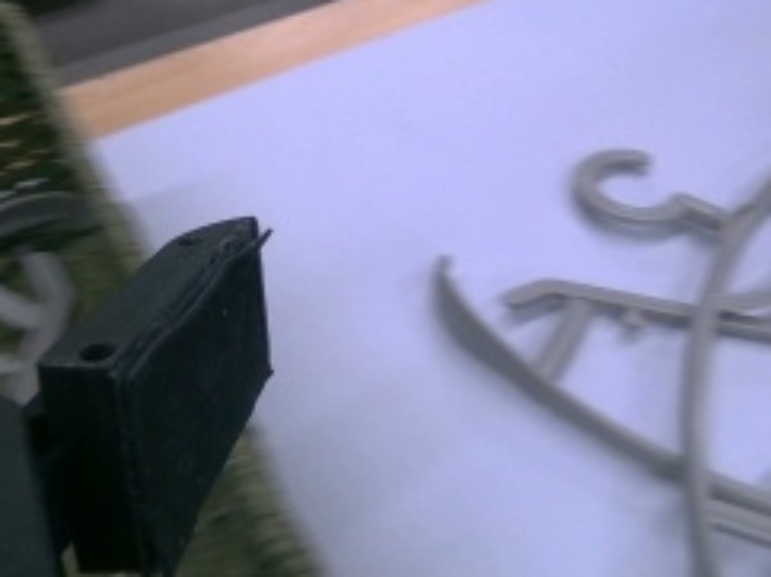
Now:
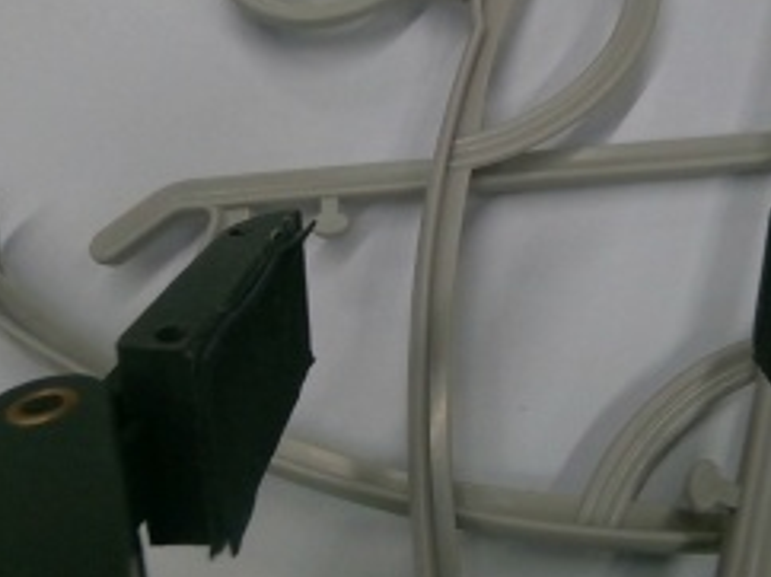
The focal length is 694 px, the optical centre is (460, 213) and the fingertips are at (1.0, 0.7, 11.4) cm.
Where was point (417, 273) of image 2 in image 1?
[681, 361]
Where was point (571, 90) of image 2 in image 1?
out of view
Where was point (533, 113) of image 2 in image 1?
[749, 293]
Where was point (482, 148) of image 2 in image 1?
[722, 302]
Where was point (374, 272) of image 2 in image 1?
[650, 357]
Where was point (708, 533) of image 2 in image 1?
out of view
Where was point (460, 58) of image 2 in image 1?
[705, 260]
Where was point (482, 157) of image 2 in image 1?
[723, 307]
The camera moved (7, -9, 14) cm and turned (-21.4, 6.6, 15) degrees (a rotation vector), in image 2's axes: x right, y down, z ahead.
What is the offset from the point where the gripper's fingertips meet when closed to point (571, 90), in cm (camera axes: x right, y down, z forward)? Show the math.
Same point in image 1: out of view, so can't triangulate
Estimated depth ≈ 18.7 cm
Right of the camera = (x - centre x) × depth / focal length = (571 - 460) × 18.7 / 694 = 3.0 cm
Down from the camera = (y - centre y) × depth / focal length = (90 - 213) × 18.7 / 694 = -3.3 cm
From the fingertips = (right, down, depth) - fingertips = (3.0, -3.3, 18.7) - (1.0, 0.7, 11.4) = (2.0, -4.0, 7.3) cm
Between the fingers? no
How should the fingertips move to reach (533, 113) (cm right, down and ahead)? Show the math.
Same point in image 1: (749, 293)
Lens distortion: small
With the camera's turn undone = (749, 293) rotated by (21.4, -6.6, -15) degrees = (647, -35)
Disparity in y = -35 - 113 = -148 px
Pixels from centre = -35 - 213 = -248 px
Depth = (focal length × move down - pixels from centre × move ahead) / disparity = (694 × (-9) - (-248) × 14) / (-148) = (-6246 - (-3472)) / (-148) = -2774 / (-148) = 18.7 cm
Right of the camera = (x - centre x) × depth / focal length = (533 - 460) × 18.7 / 694 = 2.0 cm
Down from the camera = (y - centre y) × depth / focal length = (113 - 213) × 18.7 / 694 = -2.7 cm
From the fingertips = (right, down, depth) - fingertips = (2.0, -2.7, 18.7) - (1.0, 0.7, 11.4) = (1.0, -3.4, 7.3) cm
Between the fingers? no
